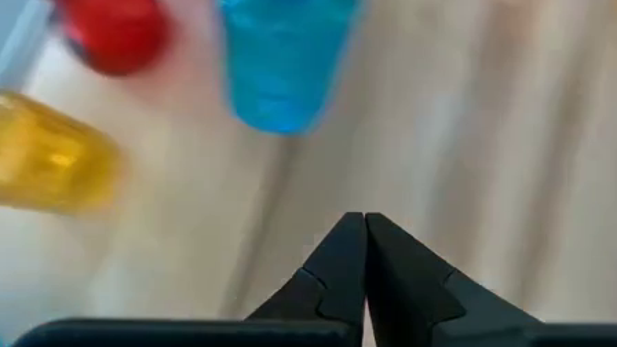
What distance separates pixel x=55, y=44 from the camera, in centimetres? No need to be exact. 32
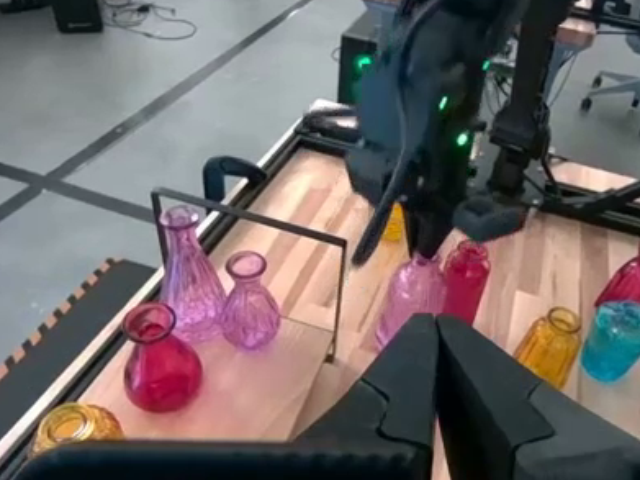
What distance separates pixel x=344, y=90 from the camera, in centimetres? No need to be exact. 255
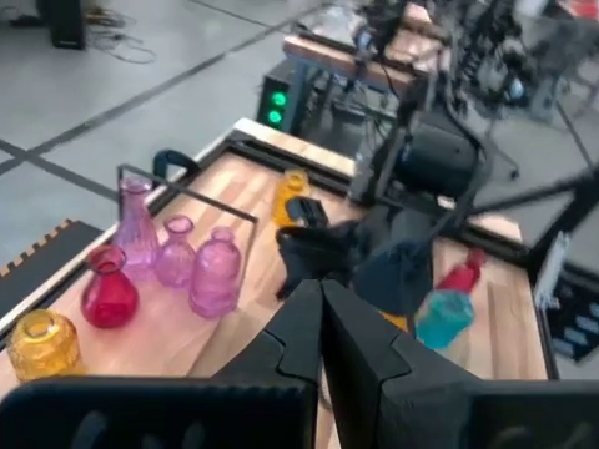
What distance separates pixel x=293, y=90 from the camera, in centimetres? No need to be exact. 213
